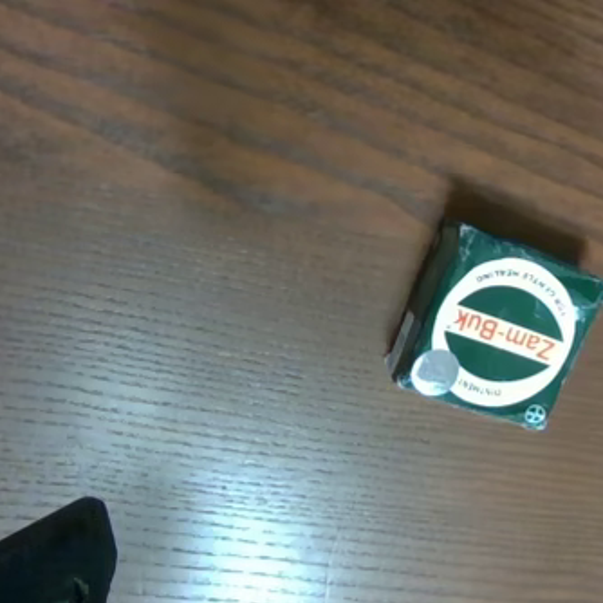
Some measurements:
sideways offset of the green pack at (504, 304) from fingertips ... 4.1 cm right.
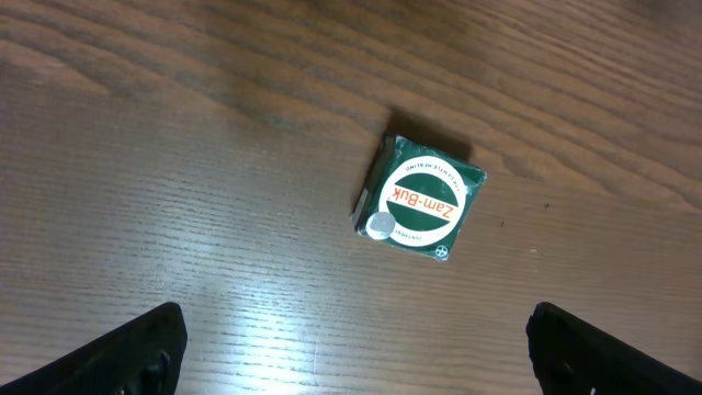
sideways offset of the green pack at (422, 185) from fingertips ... 4.1 cm right.
